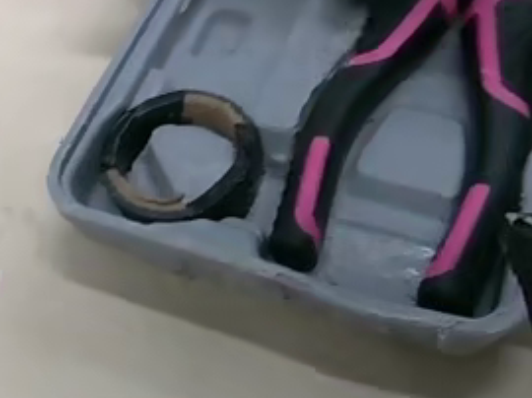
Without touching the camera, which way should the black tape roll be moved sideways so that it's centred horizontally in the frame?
Right.
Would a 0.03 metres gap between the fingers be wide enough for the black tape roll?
No.
